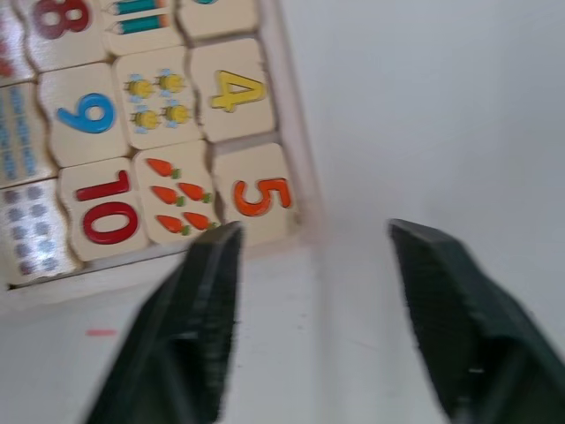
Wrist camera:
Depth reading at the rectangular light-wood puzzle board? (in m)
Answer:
0.126
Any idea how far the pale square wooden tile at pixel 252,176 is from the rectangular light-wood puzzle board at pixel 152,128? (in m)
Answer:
0.040
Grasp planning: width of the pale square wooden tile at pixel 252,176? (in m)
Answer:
0.026
